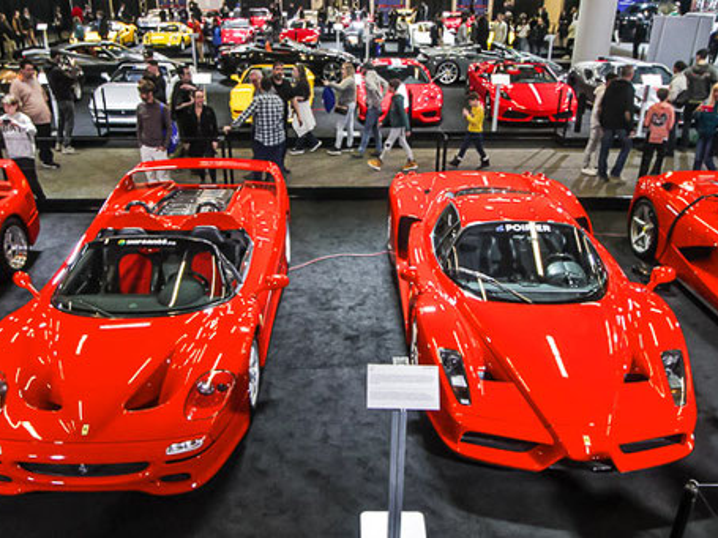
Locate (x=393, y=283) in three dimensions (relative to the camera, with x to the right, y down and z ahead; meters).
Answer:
(0.35, 0.14, 6.32)

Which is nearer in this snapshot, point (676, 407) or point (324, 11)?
point (676, 407)

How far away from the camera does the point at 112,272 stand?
4.40m

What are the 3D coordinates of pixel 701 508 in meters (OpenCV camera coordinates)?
(1.95, 1.37, 3.64)

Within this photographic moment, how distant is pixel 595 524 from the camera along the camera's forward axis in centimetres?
350

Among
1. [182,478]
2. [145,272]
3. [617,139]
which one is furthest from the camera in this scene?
[617,139]

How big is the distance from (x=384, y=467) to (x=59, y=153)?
8.63m

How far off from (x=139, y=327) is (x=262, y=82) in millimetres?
5149

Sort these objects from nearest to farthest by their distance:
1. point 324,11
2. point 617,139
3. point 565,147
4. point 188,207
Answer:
point 188,207
point 617,139
point 565,147
point 324,11

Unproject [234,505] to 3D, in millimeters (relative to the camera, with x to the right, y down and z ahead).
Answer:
(-718, 1360, 3570)

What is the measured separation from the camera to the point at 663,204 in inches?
253

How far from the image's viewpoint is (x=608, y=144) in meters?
9.02

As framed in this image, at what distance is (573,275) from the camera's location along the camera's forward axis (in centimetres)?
454

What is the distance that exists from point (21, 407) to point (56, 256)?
3.89 metres

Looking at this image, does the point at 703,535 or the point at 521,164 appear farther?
the point at 521,164

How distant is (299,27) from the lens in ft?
77.2

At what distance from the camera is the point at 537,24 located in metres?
21.5

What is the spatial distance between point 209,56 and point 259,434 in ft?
66.1

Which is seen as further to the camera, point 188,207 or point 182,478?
point 188,207

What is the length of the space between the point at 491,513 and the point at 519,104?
943 centimetres

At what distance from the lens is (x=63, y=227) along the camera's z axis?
7.57 meters

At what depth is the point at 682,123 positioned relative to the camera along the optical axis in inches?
439

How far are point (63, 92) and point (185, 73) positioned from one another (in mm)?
2232
